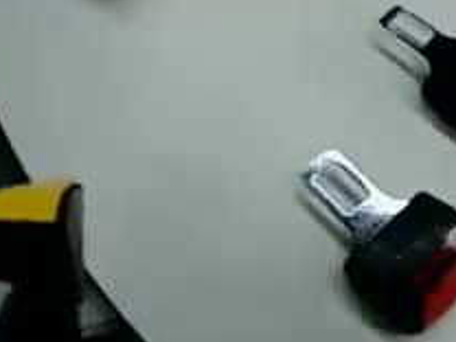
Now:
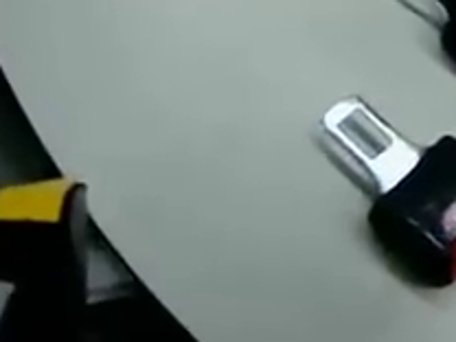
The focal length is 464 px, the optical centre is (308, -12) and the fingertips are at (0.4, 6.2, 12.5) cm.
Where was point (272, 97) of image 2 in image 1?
[257, 142]
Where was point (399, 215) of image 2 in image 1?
[375, 265]
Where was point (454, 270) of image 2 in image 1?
[426, 319]
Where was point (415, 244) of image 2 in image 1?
[389, 294]
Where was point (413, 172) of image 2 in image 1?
[389, 224]
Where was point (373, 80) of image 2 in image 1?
[354, 132]
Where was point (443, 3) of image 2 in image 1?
[426, 55]
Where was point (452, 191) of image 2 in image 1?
[426, 244]
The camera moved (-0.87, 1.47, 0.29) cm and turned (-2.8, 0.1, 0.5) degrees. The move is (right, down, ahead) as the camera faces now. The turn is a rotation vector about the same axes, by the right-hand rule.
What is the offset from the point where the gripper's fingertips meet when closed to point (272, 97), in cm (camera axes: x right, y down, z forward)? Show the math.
Match in image 1: (257, 142)
Lens distortion: too large to triangulate
Depth ≈ 20.9 cm
Right of the camera = (x - centre x) * depth / focal length = (272 - 308) * 20.9 / 464 = -1.6 cm
Down from the camera = (y - centre y) * depth / focal length = (97 - (-12)) * 20.9 / 464 = 4.9 cm
From the fingertips = (right, down, depth) - fingertips = (-1.6, 4.9, 20.9) - (0.4, 6.2, 12.5) = (-2.0, -1.3, 8.4) cm
Would closing now pinch that exact spot? no
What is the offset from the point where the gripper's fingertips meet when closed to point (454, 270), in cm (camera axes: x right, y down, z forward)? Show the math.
Match in image 1: (426, 319)
Lens distortion: significant, but it mostly cancels in the depth
Corrected for the turn = (426, 319) rotated by (2.8, -0.1, -0.5) degrees = (424, 285)
Shift in x = 424 - 454 = -30 px
Pixels from centre = 424 - 308 = 116 px
Depth = (focal length * move right - pixels from centre * move ahead) / shift = (464 * (-0.87) - 116 * 0.29) / (-30) = (-403.68 - 33.64) / (-30) = -437.32 / (-30) = 14.6 cm
Right of the camera ≈ 5.6 cm
Down from the camera ≈ 10.7 cm
From the fingertips = (right, down, depth) - fingertips = (5.6, 10.7, 14.6) - (0.4, 6.2, 12.5) = (5.2, 4.5, 2.1) cm
Would closing now pinch that exact spot? no
